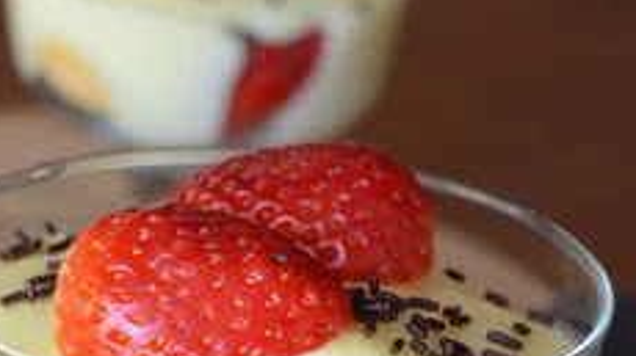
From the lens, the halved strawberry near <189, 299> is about 18.7 inches away.
